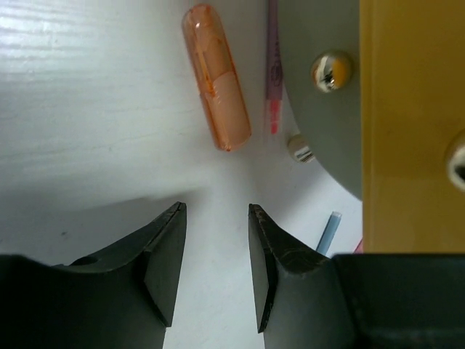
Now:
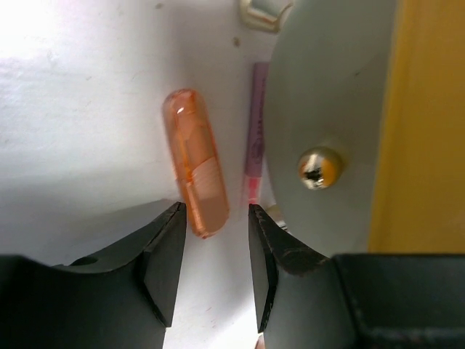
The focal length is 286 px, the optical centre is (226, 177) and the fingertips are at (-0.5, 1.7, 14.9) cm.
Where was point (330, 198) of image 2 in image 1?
[344, 100]
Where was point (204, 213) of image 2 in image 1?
[226, 125]
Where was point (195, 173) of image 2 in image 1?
[214, 84]
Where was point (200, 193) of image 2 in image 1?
[221, 104]
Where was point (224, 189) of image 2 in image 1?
[245, 106]
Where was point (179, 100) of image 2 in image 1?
[196, 14]
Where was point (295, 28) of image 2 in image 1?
out of view
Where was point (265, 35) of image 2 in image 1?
out of view
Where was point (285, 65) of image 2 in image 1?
out of view
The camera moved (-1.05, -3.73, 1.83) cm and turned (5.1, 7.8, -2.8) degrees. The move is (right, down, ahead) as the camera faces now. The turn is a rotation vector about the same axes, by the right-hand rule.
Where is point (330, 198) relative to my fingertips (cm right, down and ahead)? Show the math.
Match in image 1: (344, 100)
Lens distortion: small
Corrected for the turn = (344, 100) rotated by (-5.1, -7.8, 2.8) degrees = (302, 134)
Shift in y = 134 - 198 = -64 px
Pixels from centre = 134 - 177 = -43 px
Depth = (focal length × move down - pixels from centre × move ahead) / shift = (286 × (-3.73) - (-43) × 1.83) / (-64) = (-1066.78 - (-78.69)) / (-64) = -988.09 / (-64) = 15.4 cm
Right of the camera = (x - centre x) × depth / focal length = (330 - 226) × 15.4 / 286 = 5.6 cm
Down from the camera = (y - centre y) × depth / focal length = (198 - 177) × 15.4 / 286 = 1.1 cm
Offset = (right, down, depth) - fingertips = (5.6, 1.1, 15.4) - (-0.5, 1.7, 14.9) = (6.1, -0.6, 0.5) cm
Between the fingers? no
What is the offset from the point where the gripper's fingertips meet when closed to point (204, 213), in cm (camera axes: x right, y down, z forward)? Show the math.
Match in image 1: (226, 125)
Lens distortion: small
Corrected for the turn = (226, 125) rotated by (-5.1, -7.8, 2.8) degrees = (189, 150)
Shift in y = 150 - 213 = -63 px
Pixels from centre = 150 - 177 = -27 px
Depth = (focal length × move down - pixels from centre × move ahead) / shift = (286 × (-3.73) - (-27) × 1.83) / (-63) = (-1066.78 - (-49.41)) / (-63) = -1017.37 / (-63) = 16.1 cm
Right of the camera = (x - centre x) × depth / focal length = (204 - 226) × 16.1 / 286 = -1.2 cm
Down from the camera = (y - centre y) × depth / focal length = (213 - 177) × 16.1 / 286 = 2.0 cm
Offset = (right, down, depth) - fingertips = (-1.2, 2.0, 16.1) - (-0.5, 1.7, 14.9) = (-0.7, 0.3, 1.2) cm
Between the fingers? maybe
